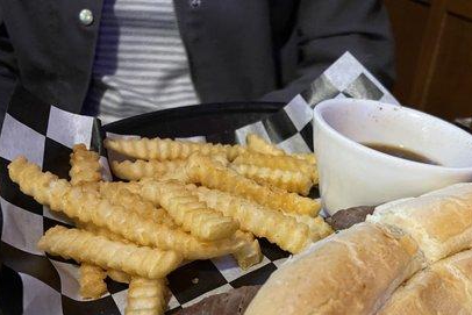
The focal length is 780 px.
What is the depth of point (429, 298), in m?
0.345
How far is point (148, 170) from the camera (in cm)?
43.4
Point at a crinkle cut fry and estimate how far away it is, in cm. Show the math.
Position in the image: (109, 213)
Opposite edges: (9, 173), (230, 252)
Apparent span = √((230 − 9)² + (252 − 173)²) = 235 px
Physical span ≈ 11.5 cm
Distance = focal length × physical span / apparent span = 780 × 11.5 / 235 = 38.2 cm
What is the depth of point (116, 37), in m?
0.556
